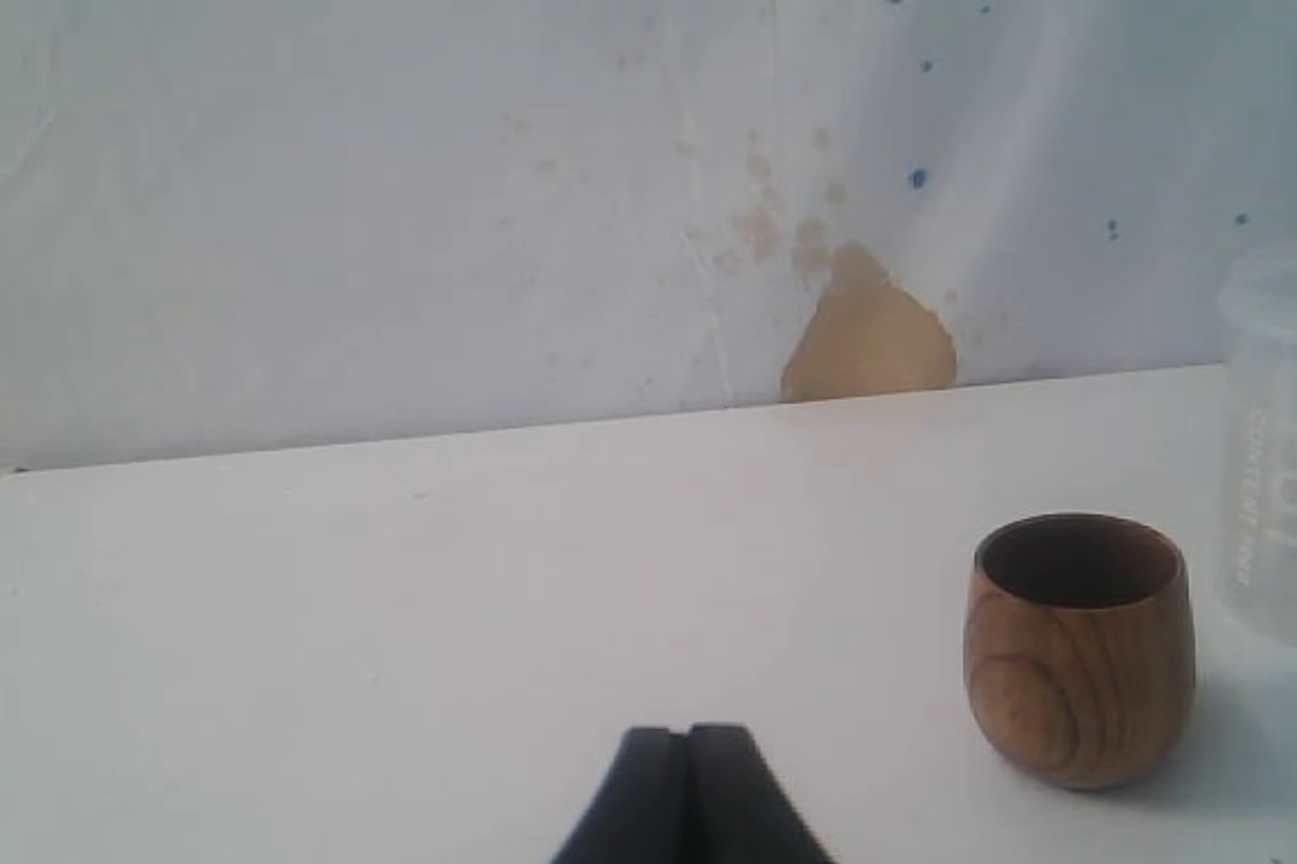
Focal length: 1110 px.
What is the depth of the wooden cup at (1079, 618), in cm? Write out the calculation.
Actual span ≈ 9.5 cm
Endpoints: (1079, 515), (1079, 790)
Span in pixels = 790 − 515 = 275 px
Distance from the camera = focal length × actual span / span in pixels = 1110 × 9.5 / 275 = 38.3 cm
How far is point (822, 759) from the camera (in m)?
0.41
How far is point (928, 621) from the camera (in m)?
0.48
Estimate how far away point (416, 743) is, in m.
0.45
